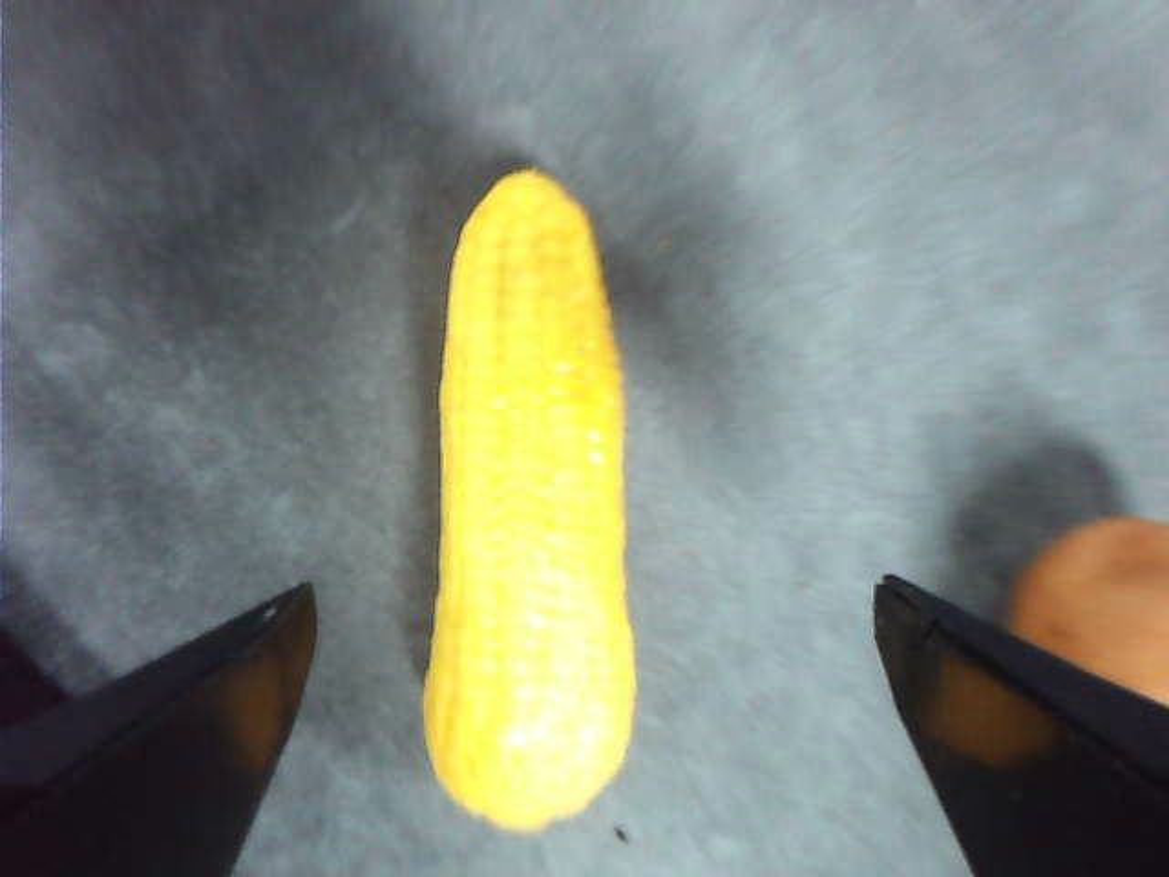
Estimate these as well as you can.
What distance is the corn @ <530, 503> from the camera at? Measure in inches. I'd estimate 6.7 in.
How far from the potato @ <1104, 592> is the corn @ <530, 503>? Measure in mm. I get 125 mm.
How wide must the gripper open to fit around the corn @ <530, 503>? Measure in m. It's about 0.040 m across.
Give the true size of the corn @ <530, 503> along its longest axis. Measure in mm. Around 138 mm long.
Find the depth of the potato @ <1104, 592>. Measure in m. Maybe 0.179 m.
